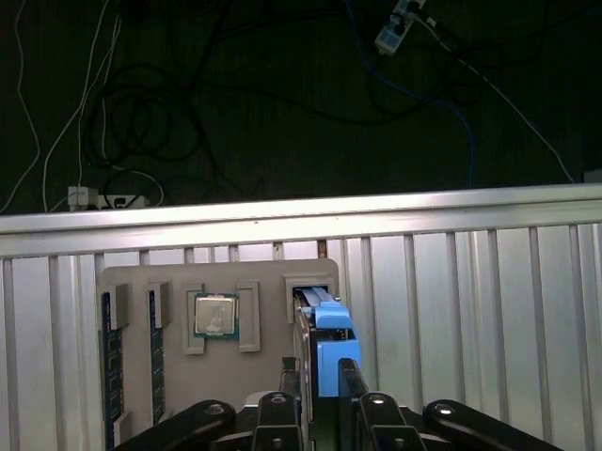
Need depth of the processor chip at [213, 315] from the camera. Report lengths in cm.
31
Please tell me whether the disk at [331, 331] or the grey holder tray at [268, 283] is farther from the camera.
grey holder tray
the ribbed metal table at [469, 311] further than 70 centimeters from cam
no
